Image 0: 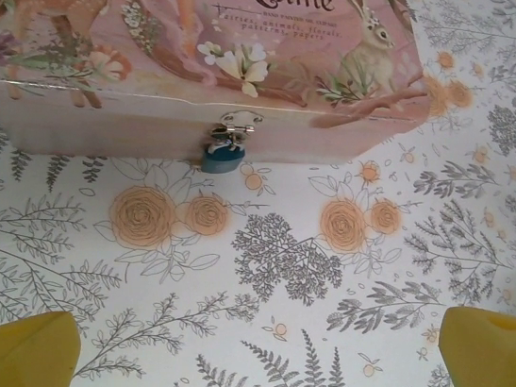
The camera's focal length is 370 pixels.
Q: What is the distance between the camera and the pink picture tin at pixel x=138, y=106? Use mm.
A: around 166 millimetres
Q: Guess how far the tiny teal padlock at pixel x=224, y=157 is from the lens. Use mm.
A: around 217 millimetres
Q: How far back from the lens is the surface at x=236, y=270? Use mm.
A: around 244 millimetres
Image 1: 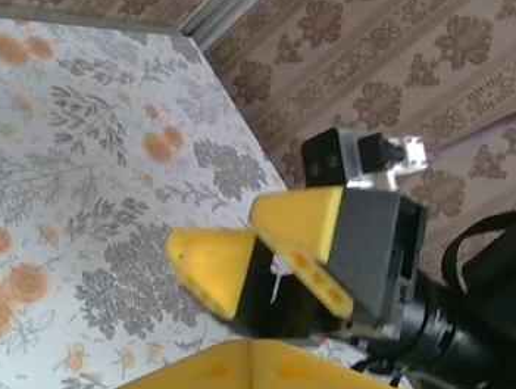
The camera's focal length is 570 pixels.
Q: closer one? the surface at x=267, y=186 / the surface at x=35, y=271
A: the surface at x=35, y=271
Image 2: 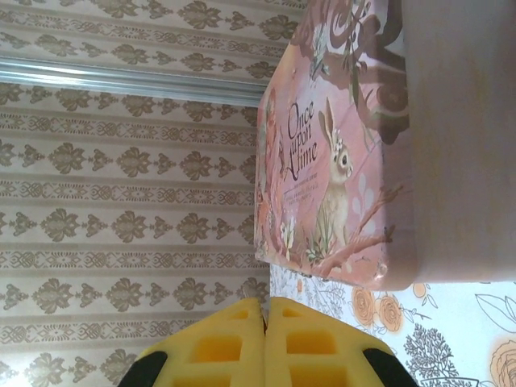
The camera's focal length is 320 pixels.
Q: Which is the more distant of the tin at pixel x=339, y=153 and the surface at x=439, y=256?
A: the tin at pixel x=339, y=153
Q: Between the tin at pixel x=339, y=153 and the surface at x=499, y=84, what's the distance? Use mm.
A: around 78 millimetres
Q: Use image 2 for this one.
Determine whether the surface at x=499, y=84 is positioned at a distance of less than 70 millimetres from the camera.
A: no
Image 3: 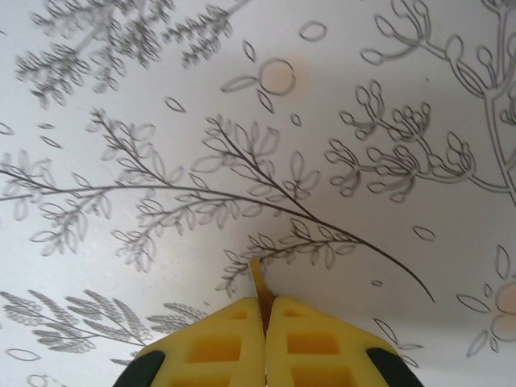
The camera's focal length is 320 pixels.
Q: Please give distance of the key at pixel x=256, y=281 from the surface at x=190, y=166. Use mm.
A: around 39 millimetres
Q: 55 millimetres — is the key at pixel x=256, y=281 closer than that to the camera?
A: no
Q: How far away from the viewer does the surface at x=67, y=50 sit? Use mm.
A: around 82 millimetres
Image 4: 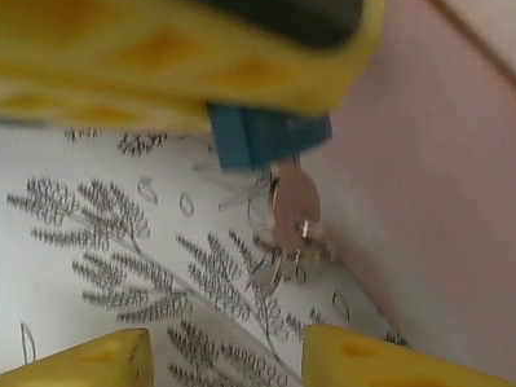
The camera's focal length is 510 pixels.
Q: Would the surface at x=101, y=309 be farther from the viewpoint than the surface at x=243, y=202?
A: no
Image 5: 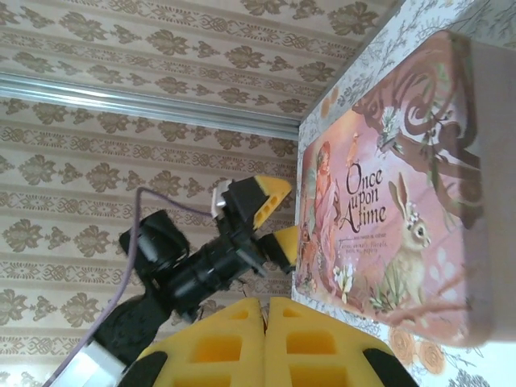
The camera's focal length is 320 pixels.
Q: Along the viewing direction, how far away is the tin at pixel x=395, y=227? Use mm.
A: around 205 millimetres
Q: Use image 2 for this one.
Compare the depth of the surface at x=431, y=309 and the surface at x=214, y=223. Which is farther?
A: the surface at x=214, y=223
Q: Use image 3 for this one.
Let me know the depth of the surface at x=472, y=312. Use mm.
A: around 92 millimetres
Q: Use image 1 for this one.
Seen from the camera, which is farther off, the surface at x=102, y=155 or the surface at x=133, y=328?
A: the surface at x=102, y=155
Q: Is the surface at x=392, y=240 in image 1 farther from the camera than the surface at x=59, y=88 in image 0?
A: yes
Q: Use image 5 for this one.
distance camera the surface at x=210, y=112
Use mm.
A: around 758 millimetres
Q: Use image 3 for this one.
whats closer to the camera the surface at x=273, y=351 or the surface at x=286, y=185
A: the surface at x=273, y=351
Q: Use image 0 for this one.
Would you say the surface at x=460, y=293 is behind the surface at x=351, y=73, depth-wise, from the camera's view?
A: yes
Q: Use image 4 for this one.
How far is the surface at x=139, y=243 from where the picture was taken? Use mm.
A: around 123 millimetres
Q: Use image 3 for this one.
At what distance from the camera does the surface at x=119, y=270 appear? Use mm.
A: around 96 millimetres
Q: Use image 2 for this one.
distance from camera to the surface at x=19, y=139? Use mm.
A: around 653 millimetres
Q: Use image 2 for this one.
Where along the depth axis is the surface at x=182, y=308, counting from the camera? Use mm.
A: around 672 millimetres
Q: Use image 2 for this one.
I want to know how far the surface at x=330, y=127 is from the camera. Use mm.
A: around 168 millimetres
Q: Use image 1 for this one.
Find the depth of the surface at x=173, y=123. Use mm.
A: around 677 millimetres
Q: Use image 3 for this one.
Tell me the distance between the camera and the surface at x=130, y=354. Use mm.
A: around 103 millimetres
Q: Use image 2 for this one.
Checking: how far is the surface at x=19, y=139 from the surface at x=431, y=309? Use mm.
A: around 785 millimetres
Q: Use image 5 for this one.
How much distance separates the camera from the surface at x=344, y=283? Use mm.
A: around 265 millimetres
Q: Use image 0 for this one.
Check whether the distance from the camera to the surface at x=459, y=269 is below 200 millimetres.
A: no
